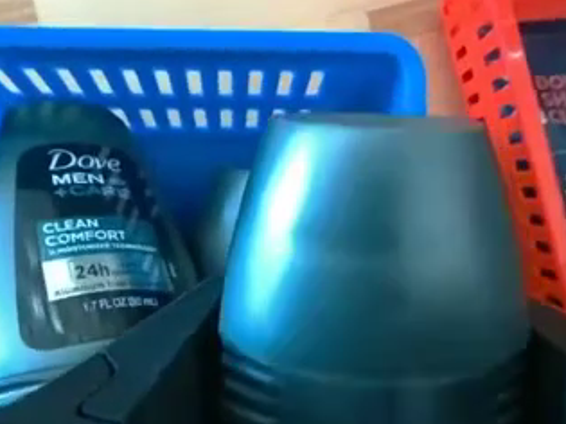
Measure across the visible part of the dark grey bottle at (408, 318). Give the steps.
True size ≈ 4.2 cm
Opposite edges: (220, 318), (525, 318)
Size in the image = 525 - 220 = 305 px
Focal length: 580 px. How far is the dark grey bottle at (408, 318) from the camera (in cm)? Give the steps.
Distance from the camera = focal length · true size / size in the image = 580 · 4.2 / 305 = 8.0 cm
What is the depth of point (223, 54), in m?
0.12
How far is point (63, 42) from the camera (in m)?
0.11
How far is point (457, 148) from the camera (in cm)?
7.8
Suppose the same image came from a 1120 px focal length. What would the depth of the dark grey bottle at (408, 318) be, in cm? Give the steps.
Distance from the camera = focal length · true size / size in the image = 1120 · 4.2 / 305 = 15.4 cm
